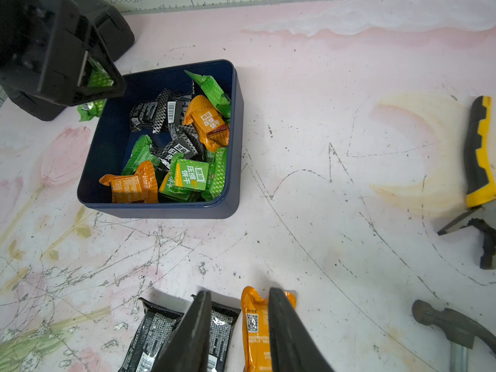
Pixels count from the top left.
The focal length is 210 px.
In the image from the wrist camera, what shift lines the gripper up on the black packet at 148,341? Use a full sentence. Lining up the fingers on the black packet at 148,341 means moving them 3.5 in to the left and 5.5 in down.
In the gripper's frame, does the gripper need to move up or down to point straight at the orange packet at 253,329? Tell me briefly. It's down in the gripper's frame.
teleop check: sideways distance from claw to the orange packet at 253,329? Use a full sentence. Measured left/right from the fingertips, the orange packet at 253,329 sits 0.6 in to the right.
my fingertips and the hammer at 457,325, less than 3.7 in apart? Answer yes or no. No.
